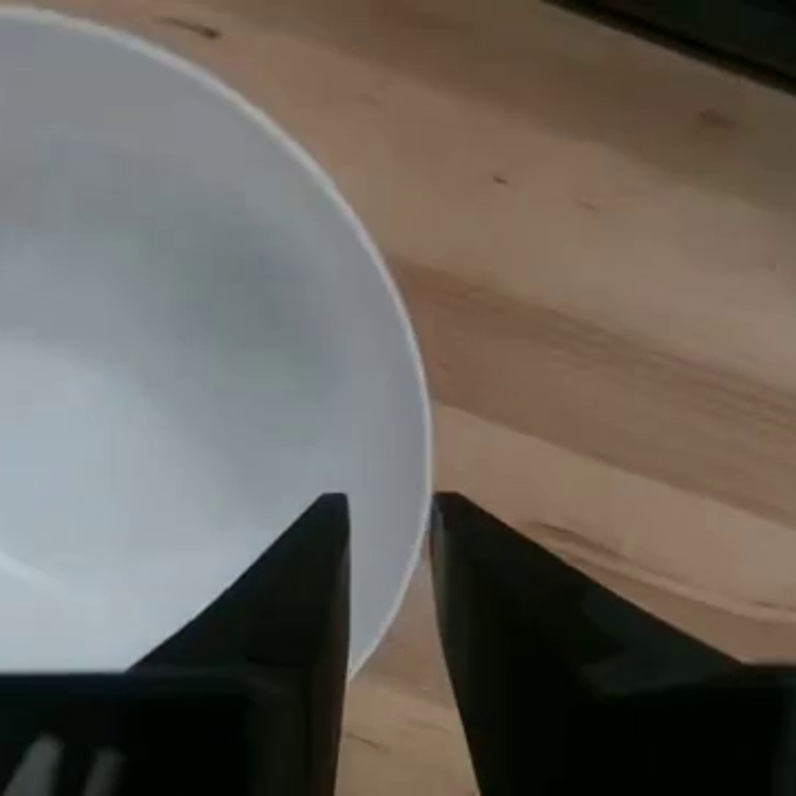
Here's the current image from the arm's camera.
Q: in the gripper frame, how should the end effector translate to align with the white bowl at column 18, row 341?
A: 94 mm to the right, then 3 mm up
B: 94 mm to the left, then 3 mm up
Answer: B: 94 mm to the left, then 3 mm up
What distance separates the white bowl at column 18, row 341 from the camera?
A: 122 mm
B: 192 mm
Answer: B: 192 mm
